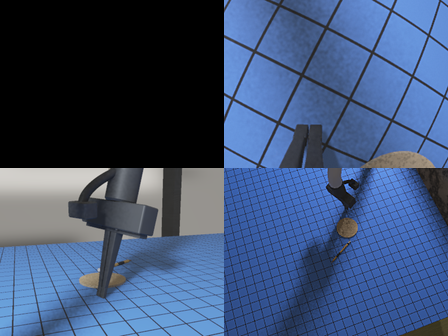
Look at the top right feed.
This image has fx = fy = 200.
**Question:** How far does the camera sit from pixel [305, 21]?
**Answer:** 128 mm

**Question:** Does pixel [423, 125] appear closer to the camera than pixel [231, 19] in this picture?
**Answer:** No

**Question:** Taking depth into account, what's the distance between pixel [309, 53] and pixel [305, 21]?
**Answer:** 22 mm

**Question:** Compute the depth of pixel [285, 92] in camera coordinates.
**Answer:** 128 mm

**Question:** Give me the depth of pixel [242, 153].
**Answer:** 125 mm

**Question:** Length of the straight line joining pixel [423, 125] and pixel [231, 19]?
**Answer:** 162 mm

